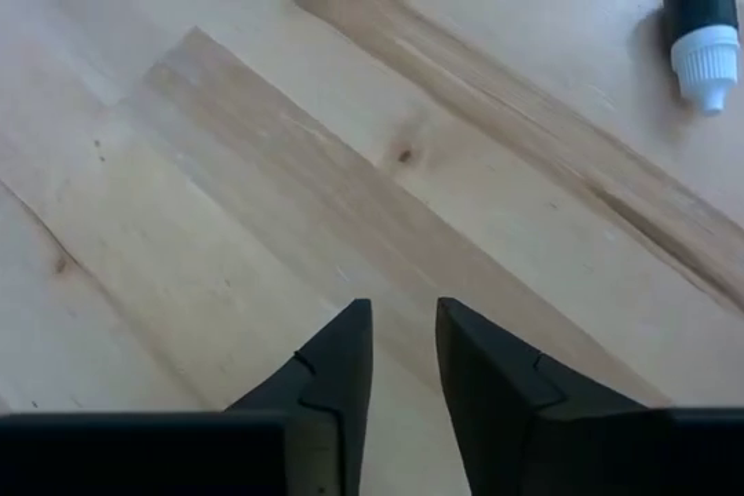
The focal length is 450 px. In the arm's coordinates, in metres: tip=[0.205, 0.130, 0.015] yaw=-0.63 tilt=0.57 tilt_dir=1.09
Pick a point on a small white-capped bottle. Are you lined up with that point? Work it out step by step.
Small white-capped bottle: pixel (696, 57)
Where the gripper would land: (414, 326)
Gap right in the image ≈ 0.090 m
Gap up in the image ≈ 0.082 m
Image right, in the arm's axes = (cos(yaw), sin(yaw)) = (cos(-0.63), sin(-0.63)) = (0.808, -0.589)
Image up, in the arm's axes = (-sin(yaw), cos(yaw)) = (0.589, 0.808)
Move = gap right * image right + gap up * image up = 0.090 * (0.808, -0.589) + 0.082 * (0.589, 0.808) = (0.121, 0.013) m
Goal = tip + move = (0.205, 0.130) + (0.121, 0.013) = (0.326, 0.143) m
Length of the move = sqrt(0.121^2 + 0.013^2) = 0.122 m
Lined up (within 0.02 m)? 0.122 >= 0.02, so no
